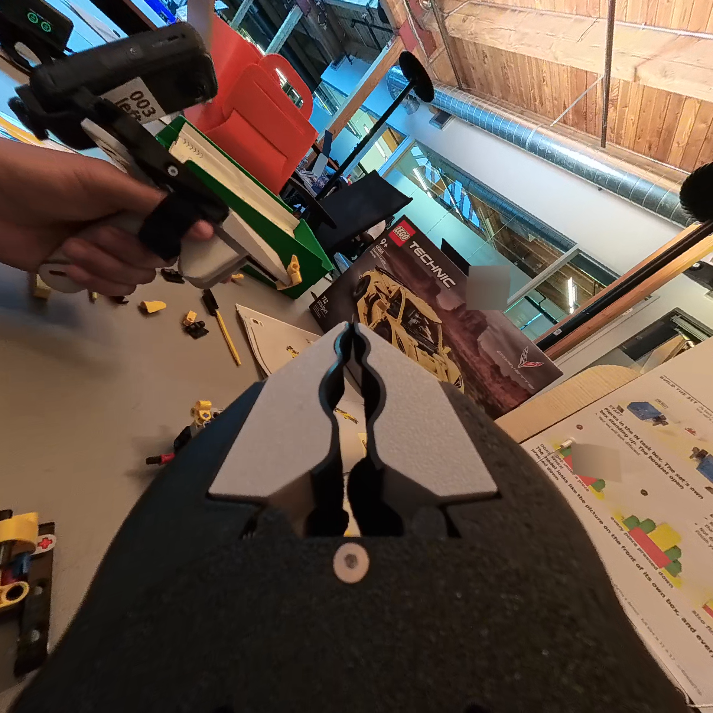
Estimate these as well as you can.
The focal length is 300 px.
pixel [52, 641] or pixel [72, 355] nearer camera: pixel [52, 641]
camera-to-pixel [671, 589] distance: 293 mm
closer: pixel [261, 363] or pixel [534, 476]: pixel [534, 476]
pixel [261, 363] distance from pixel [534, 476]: 335 mm
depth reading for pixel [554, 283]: 3891 mm
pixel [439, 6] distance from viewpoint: 4039 mm
